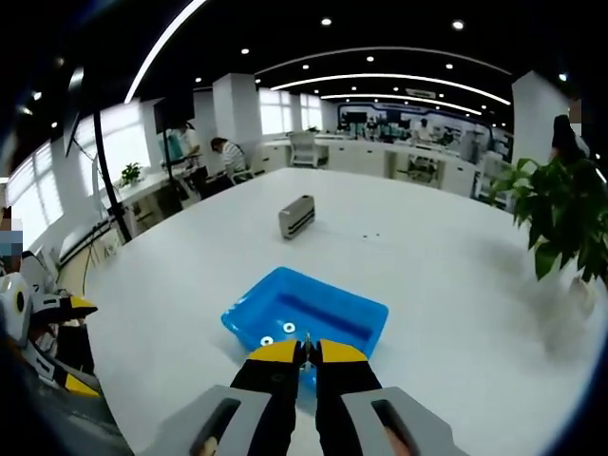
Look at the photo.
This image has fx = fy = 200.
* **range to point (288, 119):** 5306mm
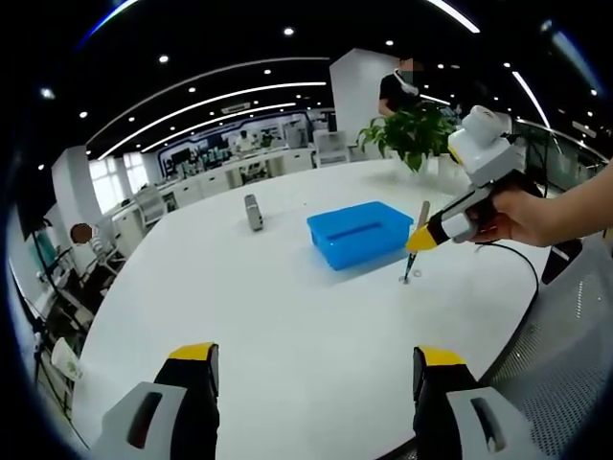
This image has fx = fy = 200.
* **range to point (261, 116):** 4314mm
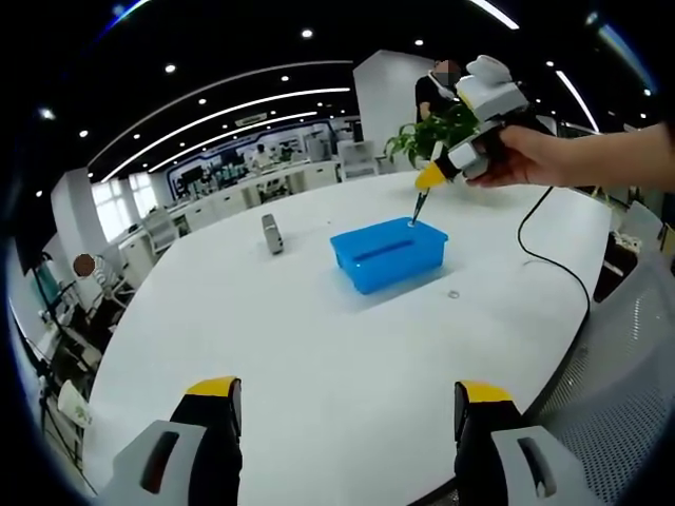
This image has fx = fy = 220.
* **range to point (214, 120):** 3588mm
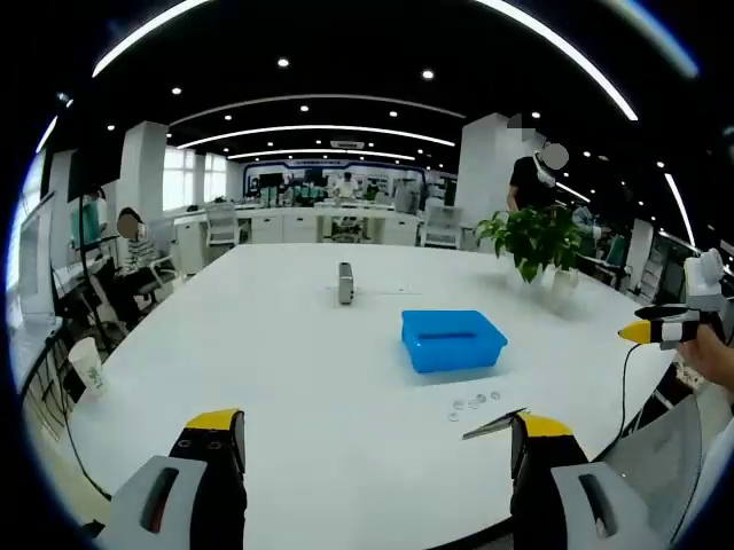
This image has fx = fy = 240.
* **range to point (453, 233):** 2859mm
